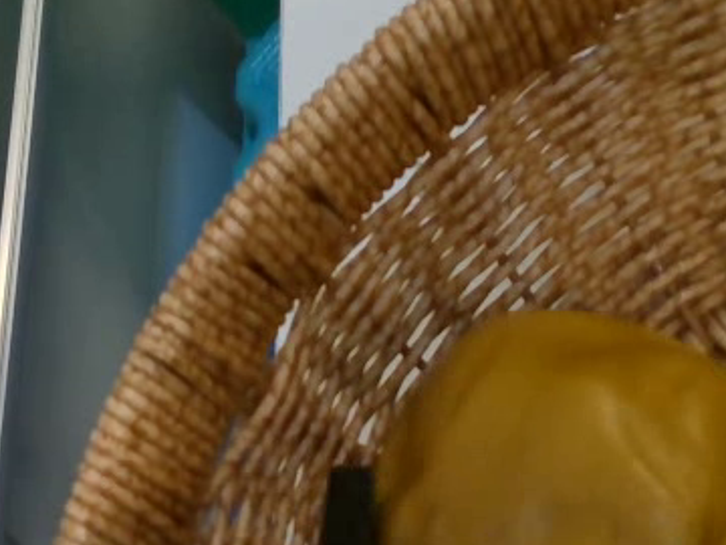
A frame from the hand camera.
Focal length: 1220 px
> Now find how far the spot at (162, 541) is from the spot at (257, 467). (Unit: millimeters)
Straight line: 21 mm.
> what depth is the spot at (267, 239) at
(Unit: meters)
I'd estimate 0.191 m.
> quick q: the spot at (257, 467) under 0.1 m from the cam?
No
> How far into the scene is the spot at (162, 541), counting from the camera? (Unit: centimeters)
Somewhere near 19.0 cm.
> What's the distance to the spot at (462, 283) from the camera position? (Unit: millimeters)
It's 215 mm away.
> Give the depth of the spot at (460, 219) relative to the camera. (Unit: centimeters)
It's roughly 20.9 cm from the lens.
